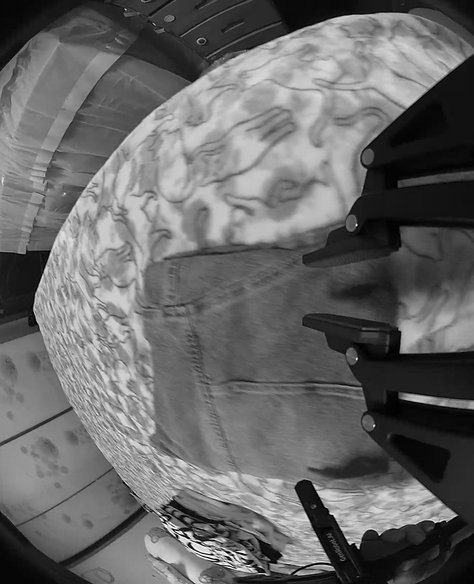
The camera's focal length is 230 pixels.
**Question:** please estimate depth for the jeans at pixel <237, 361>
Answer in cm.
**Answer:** About 20.9 cm

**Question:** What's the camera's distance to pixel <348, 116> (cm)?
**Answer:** About 13.6 cm

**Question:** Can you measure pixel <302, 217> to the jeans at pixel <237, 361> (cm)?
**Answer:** About 14.5 cm

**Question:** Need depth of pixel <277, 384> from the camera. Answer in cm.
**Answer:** About 19.1 cm

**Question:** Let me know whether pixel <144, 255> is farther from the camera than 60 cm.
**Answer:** No

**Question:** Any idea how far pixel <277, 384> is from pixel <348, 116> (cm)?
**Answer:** About 25.0 cm

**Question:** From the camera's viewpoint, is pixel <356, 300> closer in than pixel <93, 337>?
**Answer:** Yes

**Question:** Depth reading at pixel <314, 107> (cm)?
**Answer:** About 14.6 cm

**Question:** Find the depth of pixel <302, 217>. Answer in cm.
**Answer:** About 18.1 cm

